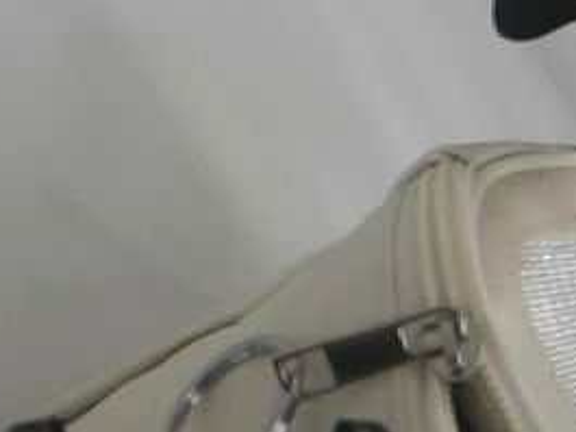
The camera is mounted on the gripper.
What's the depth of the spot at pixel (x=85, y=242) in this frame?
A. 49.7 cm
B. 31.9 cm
B. 31.9 cm
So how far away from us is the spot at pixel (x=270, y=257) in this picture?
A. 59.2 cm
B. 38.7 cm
B. 38.7 cm
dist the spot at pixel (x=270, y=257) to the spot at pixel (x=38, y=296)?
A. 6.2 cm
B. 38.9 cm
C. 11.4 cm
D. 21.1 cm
C. 11.4 cm
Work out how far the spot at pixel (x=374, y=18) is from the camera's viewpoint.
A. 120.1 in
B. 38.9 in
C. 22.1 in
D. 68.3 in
C. 22.1 in
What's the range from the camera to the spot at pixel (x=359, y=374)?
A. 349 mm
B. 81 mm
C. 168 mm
C. 168 mm
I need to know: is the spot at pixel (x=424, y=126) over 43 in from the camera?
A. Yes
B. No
B. No
